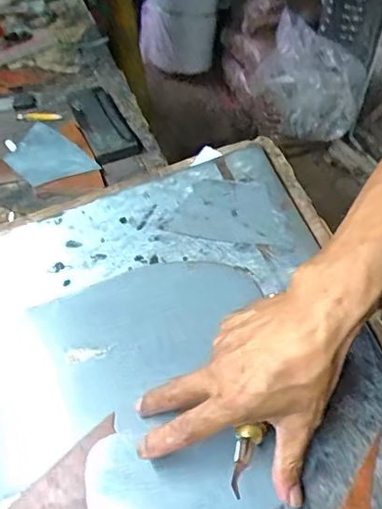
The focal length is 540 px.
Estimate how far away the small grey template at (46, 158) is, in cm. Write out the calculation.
Edge pixels: (36, 122), (97, 172)
Physical span: about 9.4 cm
Apparent span = sqrt((97 - 36)^2 + (172 - 122)^2) = 79 px
Distance from the camera = focal length * physical span / apparent span = 540 * 9.4 / 79 = 64.3 cm
